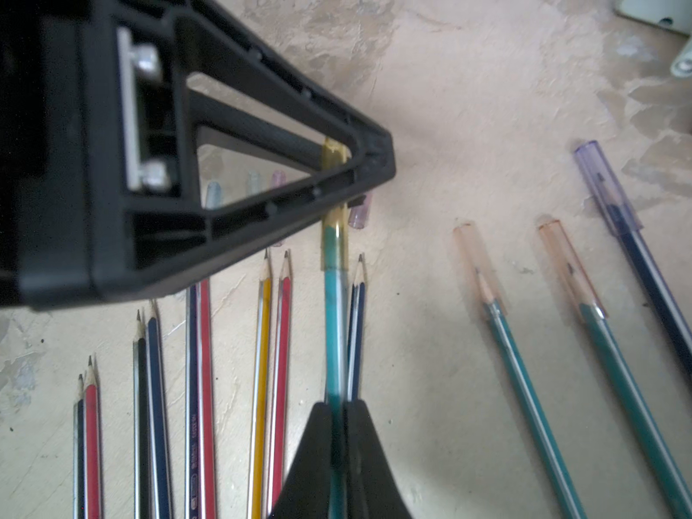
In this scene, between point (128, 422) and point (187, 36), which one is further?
point (128, 422)

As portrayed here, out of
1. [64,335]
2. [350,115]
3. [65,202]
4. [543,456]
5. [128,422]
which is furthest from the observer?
[64,335]

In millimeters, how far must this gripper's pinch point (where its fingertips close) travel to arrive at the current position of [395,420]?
64

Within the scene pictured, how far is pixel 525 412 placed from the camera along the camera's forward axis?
0.446 feet

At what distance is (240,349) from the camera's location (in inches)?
6.89

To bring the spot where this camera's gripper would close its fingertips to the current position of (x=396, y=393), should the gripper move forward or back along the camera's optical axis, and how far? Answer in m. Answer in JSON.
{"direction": "forward", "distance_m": 0.055}

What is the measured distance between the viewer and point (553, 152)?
0.538 ft

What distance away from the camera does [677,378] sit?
12.9 centimetres

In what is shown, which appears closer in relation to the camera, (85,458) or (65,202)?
(65,202)

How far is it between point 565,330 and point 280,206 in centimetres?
14.5

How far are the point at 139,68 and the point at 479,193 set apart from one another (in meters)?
0.160

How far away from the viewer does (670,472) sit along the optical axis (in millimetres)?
118

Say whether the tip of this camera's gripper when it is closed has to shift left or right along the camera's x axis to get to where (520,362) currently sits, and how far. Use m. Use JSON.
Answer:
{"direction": "right", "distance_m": 0.084}

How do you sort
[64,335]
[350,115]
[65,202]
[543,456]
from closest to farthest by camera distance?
[65,202]
[350,115]
[543,456]
[64,335]

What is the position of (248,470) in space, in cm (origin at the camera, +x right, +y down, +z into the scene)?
(-5.3, 10.6, 15.6)

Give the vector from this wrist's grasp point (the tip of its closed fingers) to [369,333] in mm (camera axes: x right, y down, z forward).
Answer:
(15, -12, 66)

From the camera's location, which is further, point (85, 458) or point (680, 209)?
point (85, 458)

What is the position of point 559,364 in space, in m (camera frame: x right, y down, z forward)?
(0.100, 0.046, 0.140)

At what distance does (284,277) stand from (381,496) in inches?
4.99

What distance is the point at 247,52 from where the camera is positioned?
7.8 centimetres

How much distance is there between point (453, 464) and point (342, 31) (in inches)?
10.61

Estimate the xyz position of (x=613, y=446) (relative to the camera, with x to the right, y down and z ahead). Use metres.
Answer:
(0.115, 0.075, 0.128)

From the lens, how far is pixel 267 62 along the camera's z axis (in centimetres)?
8.3

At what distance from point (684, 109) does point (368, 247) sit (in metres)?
0.176

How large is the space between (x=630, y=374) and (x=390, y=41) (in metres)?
0.226

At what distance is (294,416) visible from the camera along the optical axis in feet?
0.520

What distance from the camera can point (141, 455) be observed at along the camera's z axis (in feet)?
0.543
